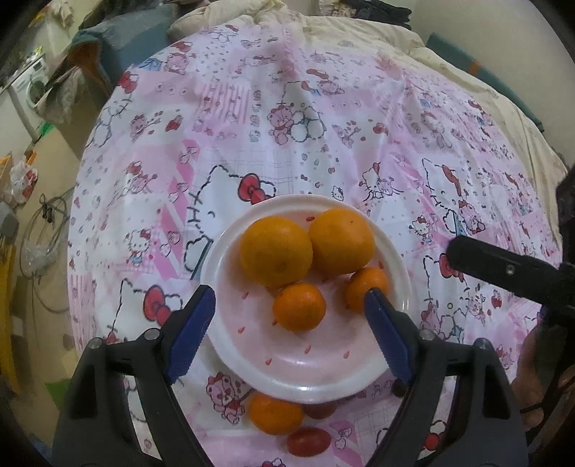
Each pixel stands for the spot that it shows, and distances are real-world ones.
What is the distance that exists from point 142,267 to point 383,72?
64.7 centimetres

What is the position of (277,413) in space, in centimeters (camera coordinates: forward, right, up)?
(12.7, -0.9, -14.1)

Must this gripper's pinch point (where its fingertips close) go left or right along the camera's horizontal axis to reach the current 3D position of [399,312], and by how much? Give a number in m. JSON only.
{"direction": "right", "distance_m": 0.049}

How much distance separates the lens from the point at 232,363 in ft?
0.470

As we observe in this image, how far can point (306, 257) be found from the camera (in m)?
0.178

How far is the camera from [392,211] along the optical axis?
255 mm

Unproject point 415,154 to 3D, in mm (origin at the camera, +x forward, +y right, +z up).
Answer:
(303, 206, 124)

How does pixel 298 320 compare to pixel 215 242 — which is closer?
pixel 298 320

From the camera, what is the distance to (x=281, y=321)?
17.0 centimetres

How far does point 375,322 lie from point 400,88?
1.625ft

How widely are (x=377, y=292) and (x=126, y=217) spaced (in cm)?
23.0

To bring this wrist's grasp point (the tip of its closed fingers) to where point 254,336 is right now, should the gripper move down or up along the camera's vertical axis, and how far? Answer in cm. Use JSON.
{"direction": "down", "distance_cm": 5.7}

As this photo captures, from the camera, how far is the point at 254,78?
33.3 cm

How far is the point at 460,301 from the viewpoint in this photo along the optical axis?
199 millimetres

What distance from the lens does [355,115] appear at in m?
0.330

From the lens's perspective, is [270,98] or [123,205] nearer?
[123,205]

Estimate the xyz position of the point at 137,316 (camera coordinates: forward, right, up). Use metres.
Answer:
(0.148, -0.131, -0.074)

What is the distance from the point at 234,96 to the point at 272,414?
405 millimetres

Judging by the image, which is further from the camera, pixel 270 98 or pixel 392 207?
pixel 270 98

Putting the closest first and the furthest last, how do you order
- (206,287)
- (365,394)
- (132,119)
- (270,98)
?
(206,287) < (365,394) < (132,119) < (270,98)

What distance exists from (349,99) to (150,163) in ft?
1.120

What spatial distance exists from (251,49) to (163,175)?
1.282 ft

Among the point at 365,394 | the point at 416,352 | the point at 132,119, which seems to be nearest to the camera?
the point at 416,352

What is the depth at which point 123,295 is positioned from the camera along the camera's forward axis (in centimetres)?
15.4

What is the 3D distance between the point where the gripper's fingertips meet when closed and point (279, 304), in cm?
4.6

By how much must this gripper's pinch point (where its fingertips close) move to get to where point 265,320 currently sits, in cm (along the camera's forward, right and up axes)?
(5.6, -2.1, -4.6)

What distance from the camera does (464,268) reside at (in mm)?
85
